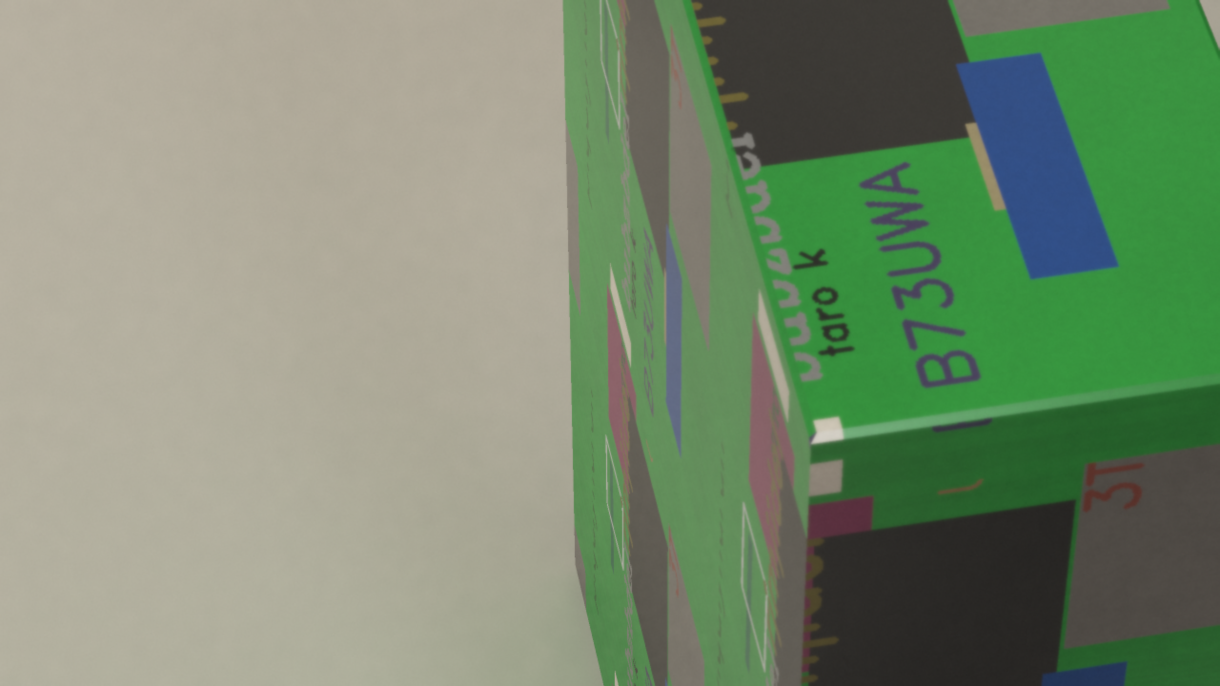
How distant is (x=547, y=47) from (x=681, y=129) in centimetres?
28.3

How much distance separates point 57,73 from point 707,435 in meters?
0.291

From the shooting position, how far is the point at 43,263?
30.11 inches

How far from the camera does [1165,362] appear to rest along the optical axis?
465 mm

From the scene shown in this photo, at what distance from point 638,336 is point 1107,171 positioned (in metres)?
0.120

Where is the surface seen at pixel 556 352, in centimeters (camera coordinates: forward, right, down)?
(75.0, -0.9, 0.2)

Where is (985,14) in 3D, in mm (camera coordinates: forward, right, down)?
(502, 44, -38)

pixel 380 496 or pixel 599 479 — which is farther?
pixel 380 496

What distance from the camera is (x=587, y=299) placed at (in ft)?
2.113

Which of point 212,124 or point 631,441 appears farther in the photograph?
point 212,124

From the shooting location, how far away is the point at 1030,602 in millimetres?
486

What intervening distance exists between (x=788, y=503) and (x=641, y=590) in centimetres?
15.1

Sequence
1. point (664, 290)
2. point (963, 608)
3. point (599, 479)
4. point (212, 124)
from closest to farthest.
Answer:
point (963, 608)
point (664, 290)
point (599, 479)
point (212, 124)

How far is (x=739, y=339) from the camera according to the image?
1.637ft

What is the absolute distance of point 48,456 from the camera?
0.734m

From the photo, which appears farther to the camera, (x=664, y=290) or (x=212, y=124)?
(x=212, y=124)

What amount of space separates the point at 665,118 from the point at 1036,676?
0.087m

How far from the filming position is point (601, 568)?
677 millimetres

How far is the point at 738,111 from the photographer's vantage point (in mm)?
491

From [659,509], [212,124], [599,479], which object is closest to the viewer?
[659,509]

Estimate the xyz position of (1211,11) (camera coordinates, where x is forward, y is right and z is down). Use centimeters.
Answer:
(80.6, 11.3, -6.2)

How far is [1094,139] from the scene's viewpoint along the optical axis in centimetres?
48.8

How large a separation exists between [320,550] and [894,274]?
0.859 ft
